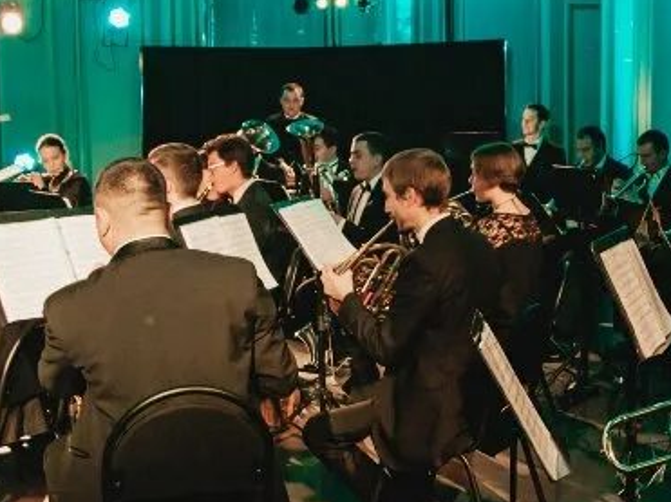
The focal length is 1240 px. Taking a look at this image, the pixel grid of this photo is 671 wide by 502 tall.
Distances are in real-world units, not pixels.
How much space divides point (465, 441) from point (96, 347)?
56.0 inches

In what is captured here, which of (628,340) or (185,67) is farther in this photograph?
(185,67)

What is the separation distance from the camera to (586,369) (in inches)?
274

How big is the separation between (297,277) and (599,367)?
83.1 inches

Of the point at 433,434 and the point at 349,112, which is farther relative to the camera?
the point at 349,112

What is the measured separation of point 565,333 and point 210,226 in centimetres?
348

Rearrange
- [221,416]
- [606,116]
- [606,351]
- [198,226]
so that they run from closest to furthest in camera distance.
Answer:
[221,416], [198,226], [606,351], [606,116]

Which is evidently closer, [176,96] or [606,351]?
[606,351]

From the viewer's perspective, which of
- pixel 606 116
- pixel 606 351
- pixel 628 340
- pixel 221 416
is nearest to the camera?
pixel 221 416

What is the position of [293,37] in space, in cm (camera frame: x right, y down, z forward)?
(-58, -317, 1873)

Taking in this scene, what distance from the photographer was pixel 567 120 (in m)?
11.4

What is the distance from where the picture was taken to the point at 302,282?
6.09 metres

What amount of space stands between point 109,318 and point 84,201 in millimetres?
6027

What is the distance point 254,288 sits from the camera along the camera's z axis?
3356 millimetres

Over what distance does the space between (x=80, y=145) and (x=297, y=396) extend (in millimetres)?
6754

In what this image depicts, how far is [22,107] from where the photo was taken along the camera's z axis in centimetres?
1146

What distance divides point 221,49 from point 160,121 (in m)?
0.84

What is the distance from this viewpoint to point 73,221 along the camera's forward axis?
428 centimetres

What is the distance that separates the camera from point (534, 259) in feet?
16.5

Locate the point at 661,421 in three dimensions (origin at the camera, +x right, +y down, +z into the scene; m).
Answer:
(1.66, 0.87, 6.19)

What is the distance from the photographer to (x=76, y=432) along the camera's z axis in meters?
3.43

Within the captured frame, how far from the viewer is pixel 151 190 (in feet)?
11.1

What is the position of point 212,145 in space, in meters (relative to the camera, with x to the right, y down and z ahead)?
(-0.61, -0.53, 6.39)
